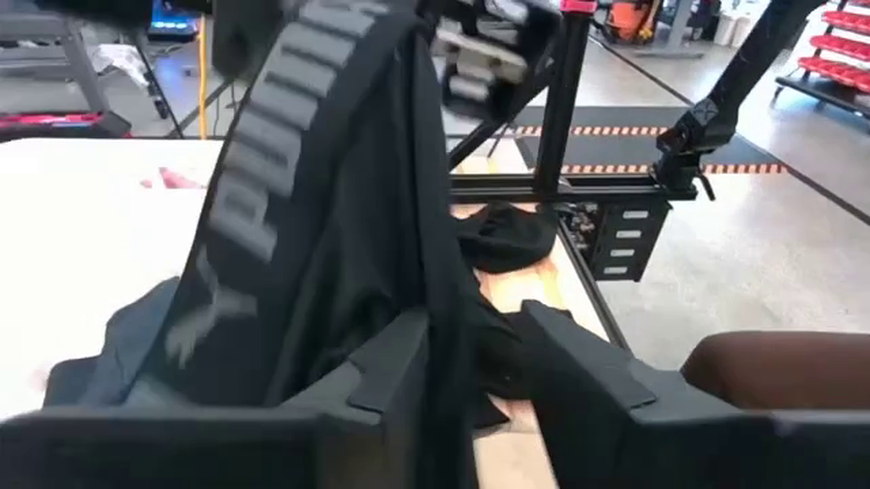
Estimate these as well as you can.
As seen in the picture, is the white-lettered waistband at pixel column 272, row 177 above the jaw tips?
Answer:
yes
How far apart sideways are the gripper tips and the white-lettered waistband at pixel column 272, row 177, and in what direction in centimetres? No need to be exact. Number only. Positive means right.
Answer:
-6
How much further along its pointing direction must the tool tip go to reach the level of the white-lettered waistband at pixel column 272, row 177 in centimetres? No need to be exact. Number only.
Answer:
3
